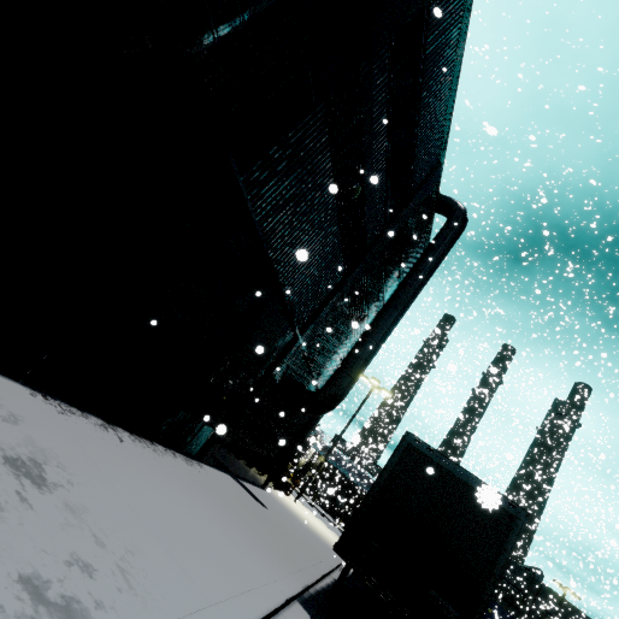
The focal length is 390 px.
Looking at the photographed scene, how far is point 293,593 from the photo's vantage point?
697 cm

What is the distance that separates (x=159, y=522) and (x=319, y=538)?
50.5 ft

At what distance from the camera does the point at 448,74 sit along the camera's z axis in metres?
13.0

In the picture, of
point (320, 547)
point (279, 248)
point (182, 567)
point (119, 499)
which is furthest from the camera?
point (320, 547)

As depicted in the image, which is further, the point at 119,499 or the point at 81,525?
the point at 119,499

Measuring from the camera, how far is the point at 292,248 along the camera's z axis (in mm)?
10416

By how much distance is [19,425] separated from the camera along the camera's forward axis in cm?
446

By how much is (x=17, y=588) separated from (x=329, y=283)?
11.7m

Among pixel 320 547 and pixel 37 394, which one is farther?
pixel 320 547

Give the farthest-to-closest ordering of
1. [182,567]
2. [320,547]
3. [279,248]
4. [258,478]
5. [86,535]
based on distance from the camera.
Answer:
[258,478]
[320,547]
[279,248]
[182,567]
[86,535]

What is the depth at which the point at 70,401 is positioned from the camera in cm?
683

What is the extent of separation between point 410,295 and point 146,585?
14.7 meters

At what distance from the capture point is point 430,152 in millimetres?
15256

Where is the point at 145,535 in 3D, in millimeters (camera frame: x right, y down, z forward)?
(-1871, 2556, 4472)

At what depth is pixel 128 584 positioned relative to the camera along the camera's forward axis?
11.1 ft

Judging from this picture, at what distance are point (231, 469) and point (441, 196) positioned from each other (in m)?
15.6

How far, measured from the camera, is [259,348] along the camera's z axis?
8.29 meters

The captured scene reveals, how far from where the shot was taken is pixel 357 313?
58.0ft

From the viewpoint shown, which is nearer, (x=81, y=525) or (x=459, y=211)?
(x=81, y=525)

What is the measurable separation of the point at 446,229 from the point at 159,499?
53.6 feet

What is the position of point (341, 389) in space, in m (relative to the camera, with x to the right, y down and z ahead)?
(1.24, 3.05, 15.12)

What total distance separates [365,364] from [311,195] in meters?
8.01

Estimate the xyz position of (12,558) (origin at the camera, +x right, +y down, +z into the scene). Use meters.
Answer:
(-2.00, 1.66, 2.63)
